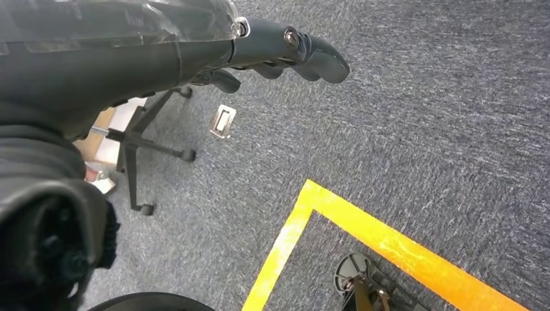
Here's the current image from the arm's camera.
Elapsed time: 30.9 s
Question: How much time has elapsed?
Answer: 30.9 s

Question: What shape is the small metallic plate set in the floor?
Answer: Rectangular

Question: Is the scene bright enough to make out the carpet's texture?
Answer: Yes, the scene is well lit and the carpet's speckled texture is visible.

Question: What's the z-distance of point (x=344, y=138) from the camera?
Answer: Approx. 59.9 centimetres

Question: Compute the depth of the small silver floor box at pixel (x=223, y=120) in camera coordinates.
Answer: Approx. 88.9 centimetres

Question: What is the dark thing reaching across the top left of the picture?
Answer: A black robotic arm and hand

